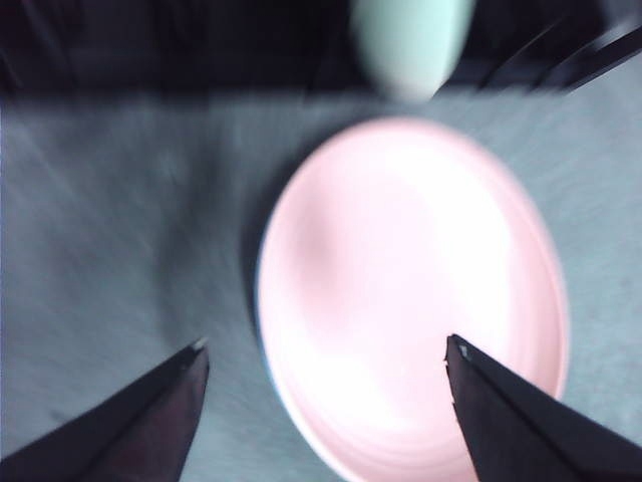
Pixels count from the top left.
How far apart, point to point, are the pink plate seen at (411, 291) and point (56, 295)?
Around 18.9 centimetres, point to point.
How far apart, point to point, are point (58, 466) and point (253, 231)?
Around 18.8 centimetres, point to point.
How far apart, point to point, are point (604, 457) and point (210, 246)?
Around 20.4 centimetres, point to point.
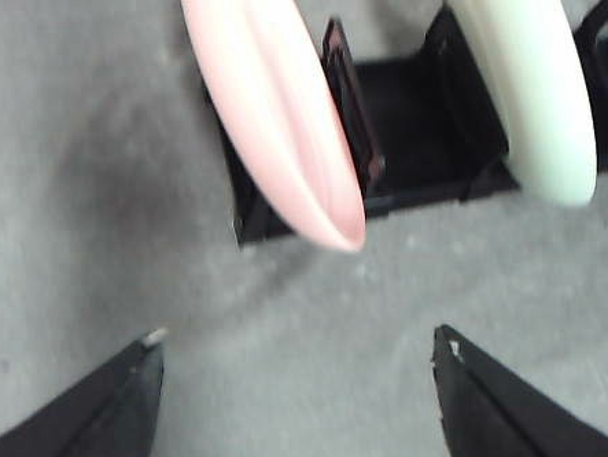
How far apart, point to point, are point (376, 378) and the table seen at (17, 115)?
Around 28.0 centimetres, point to point.
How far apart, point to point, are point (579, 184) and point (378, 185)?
Around 12.5 centimetres, point to point.
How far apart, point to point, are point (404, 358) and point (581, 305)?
Around 13.6 centimetres, point to point.
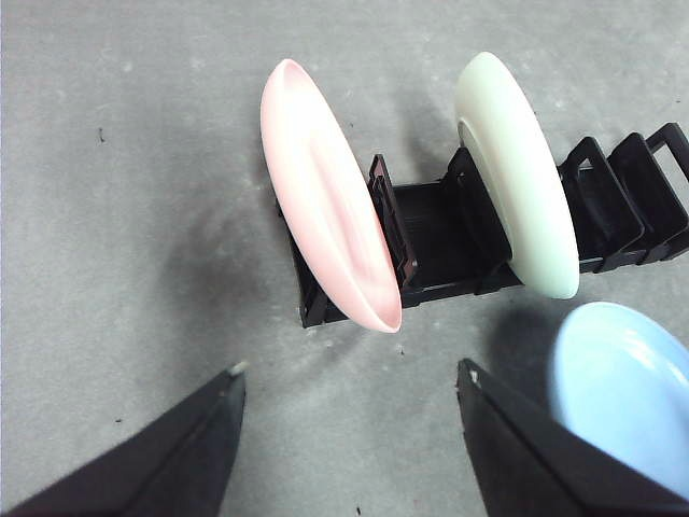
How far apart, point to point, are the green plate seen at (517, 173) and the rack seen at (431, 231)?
Around 15.8 centimetres, point to point.
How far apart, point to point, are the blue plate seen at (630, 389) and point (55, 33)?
Around 62.0 centimetres, point to point.
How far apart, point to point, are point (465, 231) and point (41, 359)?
Around 35.5 centimetres, point to point.
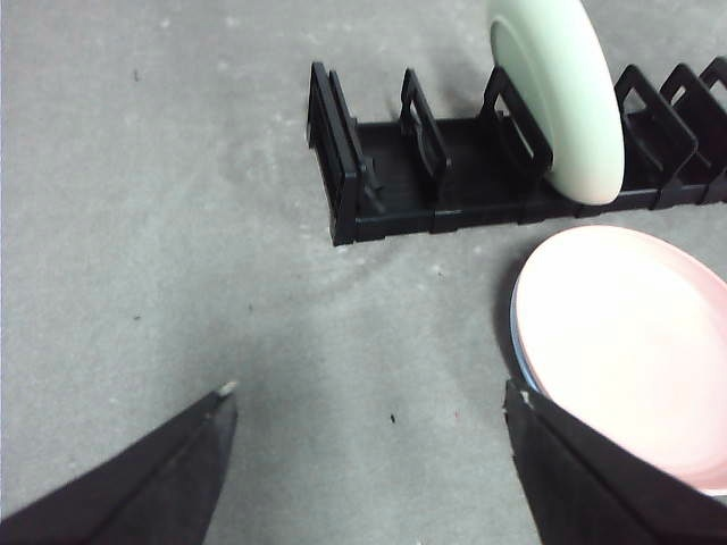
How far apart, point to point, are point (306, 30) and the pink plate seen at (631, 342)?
Around 43.3 centimetres, point to point.
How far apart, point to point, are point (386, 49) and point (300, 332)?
Around 34.3 centimetres, point to point.
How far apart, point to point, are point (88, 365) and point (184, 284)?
Around 7.7 centimetres, point to point.
